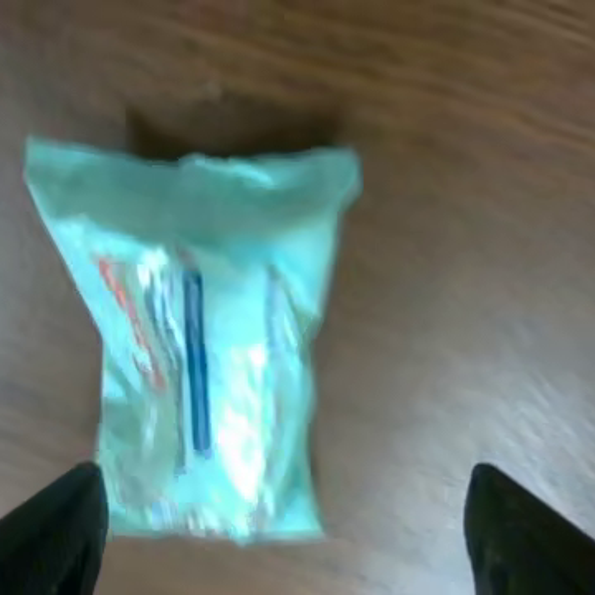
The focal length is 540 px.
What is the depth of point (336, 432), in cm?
17.4
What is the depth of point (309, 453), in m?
0.178
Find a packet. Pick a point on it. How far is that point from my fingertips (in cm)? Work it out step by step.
Where the fingertips would meet: at (278, 492), depth ≈ 9.5 cm
Packet: at (194, 238), depth ≈ 12.5 cm
Ahead = object depth - fingertip depth = 12.5 - 9.5 = 3.0 cm
Right of the fingertips ≈ -2.0 cm
Down from the fingertips ≈ -4.8 cm
Total distance = √(ahead² + right² + down²) = √(3.0² + (-2.0)² + (-4.8)²) = 6.0 cm
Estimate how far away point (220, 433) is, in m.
0.144
